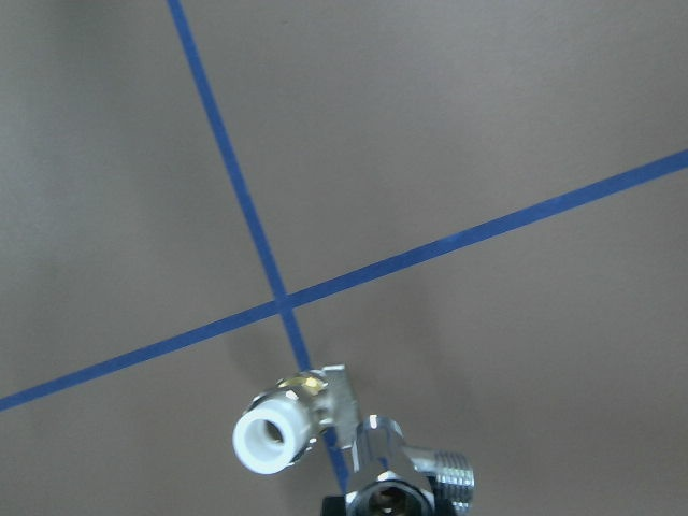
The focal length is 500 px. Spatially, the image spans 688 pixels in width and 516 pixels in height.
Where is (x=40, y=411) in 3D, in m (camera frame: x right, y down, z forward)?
(-0.248, 0.126, 0.403)

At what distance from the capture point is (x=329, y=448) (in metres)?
0.342

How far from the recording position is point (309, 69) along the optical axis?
347mm

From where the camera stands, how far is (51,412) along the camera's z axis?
400 millimetres

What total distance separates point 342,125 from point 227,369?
193 mm

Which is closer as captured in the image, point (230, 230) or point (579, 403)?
point (579, 403)

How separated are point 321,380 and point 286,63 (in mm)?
220

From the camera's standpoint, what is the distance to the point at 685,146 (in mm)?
289

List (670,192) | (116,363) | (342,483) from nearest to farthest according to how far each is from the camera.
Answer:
(670,192) < (342,483) < (116,363)

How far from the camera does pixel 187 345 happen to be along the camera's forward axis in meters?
0.370

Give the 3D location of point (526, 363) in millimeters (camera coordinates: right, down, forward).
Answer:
(114, 68, 311)

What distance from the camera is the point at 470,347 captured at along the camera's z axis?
1.048 ft

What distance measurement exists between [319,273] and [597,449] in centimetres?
20.5

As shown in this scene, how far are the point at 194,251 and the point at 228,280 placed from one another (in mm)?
35

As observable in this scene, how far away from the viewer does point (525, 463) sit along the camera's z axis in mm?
311

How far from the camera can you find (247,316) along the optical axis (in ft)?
1.173

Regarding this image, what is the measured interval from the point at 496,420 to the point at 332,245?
0.510 feet

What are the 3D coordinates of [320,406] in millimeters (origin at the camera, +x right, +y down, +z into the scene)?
(-14, 91, 298)

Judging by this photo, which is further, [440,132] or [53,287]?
[53,287]

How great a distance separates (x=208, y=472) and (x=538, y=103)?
1.122 feet

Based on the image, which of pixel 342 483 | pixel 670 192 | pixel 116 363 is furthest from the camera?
pixel 116 363

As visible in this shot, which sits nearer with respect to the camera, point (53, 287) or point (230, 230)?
point (230, 230)

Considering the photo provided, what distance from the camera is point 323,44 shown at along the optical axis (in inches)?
13.54
